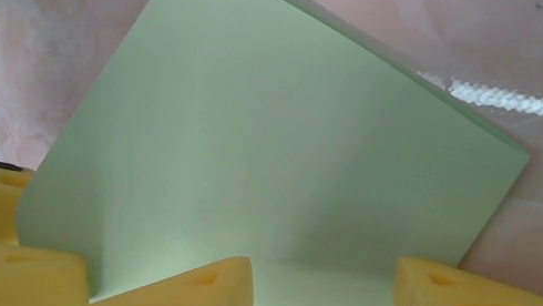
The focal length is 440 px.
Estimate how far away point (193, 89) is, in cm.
10.6
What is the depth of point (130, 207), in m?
0.113
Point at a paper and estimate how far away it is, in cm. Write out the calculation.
Position in the image: (239, 130)
Edges: (98, 80), (393, 275)
Span in the image = sqrt((393 - 98)^2 + (275 - 80)^2) = 354 px
Actual span ≈ 8.6 cm
Distance = focal length * actual span / span in the image = 440 * 8.6 / 354 = 10.7 cm
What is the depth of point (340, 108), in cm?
9.3
